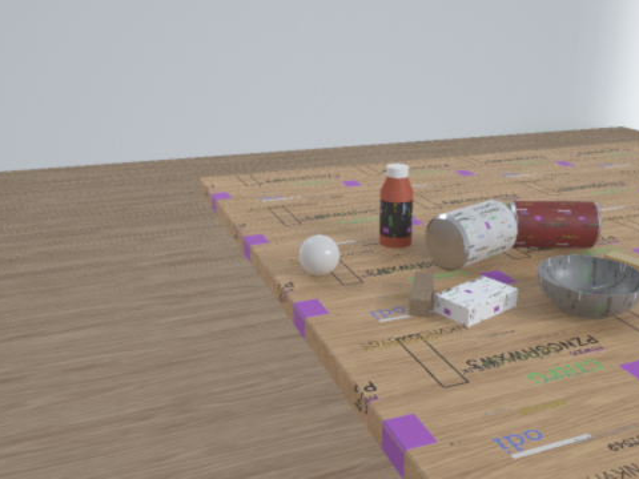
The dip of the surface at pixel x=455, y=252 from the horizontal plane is 90°.
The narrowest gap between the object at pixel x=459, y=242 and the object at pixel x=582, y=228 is 1.2 centimeters.
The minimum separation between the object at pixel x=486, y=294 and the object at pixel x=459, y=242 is 4.9 centimeters.
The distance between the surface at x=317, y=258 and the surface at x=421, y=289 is 14.0 centimeters.
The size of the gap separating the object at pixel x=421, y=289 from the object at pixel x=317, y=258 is 10.0 centimeters.
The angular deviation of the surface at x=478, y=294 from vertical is 90°.
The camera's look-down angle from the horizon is 19°.
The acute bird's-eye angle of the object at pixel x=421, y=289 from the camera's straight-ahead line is 12°.
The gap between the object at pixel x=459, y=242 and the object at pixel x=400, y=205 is 5.5 centimeters.
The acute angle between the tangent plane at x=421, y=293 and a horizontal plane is 1°.
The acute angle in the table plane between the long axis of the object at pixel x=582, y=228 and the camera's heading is 87°.
